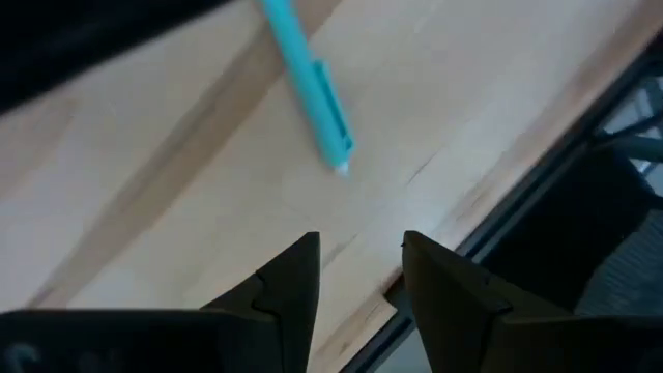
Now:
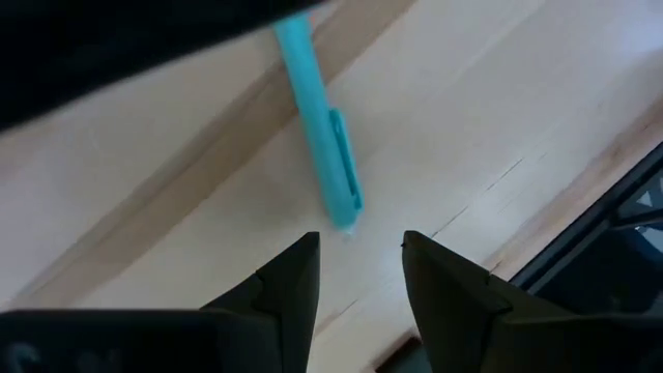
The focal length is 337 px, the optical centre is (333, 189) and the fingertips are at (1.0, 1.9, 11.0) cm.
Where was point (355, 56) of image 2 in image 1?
[328, 13]
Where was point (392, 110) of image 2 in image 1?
[368, 58]
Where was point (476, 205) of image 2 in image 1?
[455, 139]
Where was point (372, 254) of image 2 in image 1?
[366, 190]
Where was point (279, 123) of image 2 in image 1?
[272, 77]
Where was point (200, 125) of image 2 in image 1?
[206, 85]
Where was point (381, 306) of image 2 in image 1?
[380, 240]
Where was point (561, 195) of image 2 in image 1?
[535, 124]
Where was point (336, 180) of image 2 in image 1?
[326, 126]
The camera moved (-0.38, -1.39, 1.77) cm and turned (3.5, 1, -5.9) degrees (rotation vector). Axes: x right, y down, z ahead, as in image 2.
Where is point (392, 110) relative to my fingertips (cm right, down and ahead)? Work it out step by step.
Match in image 1: (368, 58)
Lens distortion: small
Without the rotation = (368, 58) rotated by (-3.5, -1, 5.9) degrees = (373, 85)
Parallax in y = 85 - 110 = -25 px
Pixels from centre = 85 - 189 = -104 px
Depth = (focal length * move down - pixels from centre * move ahead) / parallax = (337 * (-1.39) - (-104) * 1.77) / (-25) = (-468.43 - (-184.08)) / (-25) = -284.35 / (-25) = 11.4 cm
Right of the camera = (x - centre x) * depth / focal length = (392 - 333) * 11.4 / 337 = 2.0 cm
Down from the camera = (y - centre y) * depth / focal length = (110 - 189) * 11.4 / 337 = -2.7 cm
From the fingertips = (right, down, depth) - fingertips = (2.0, -2.7, 11.4) - (1.0, 1.9, 11.0) = (1.0, -4.6, 0.4) cm
Between the fingers? no
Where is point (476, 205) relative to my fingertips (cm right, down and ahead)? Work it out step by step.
Match in image 1: (455, 139)
Lens distortion: small
Without the rotation = (455, 139) rotated by (-3.5, -1, 5.9) degrees = (451, 172)
Parallax in y = 172 - 205 = -33 px
Pixels from centre = 172 - 189 = -17 px
Depth = (focal length * move down - pixels from centre * move ahead) / parallax = (337 * (-1.39) - (-17) * 1.77) / (-33) = (-468.43 - (-30.09)) / (-33) = -438.34 / (-33) = 13.3 cm
Right of the camera = (x - centre x) * depth / focal length = (476 - 333) * 13.3 / 337 = 5.6 cm
Down from the camera = (y - centre y) * depth / focal length = (205 - 189) * 13.3 / 337 = 0.6 cm
From the fingertips = (right, down, depth) - fingertips = (5.6, 0.6, 13.3) - (1.0, 1.9, 11.0) = (4.6, -1.3, 2.3) cm
Between the fingers? no
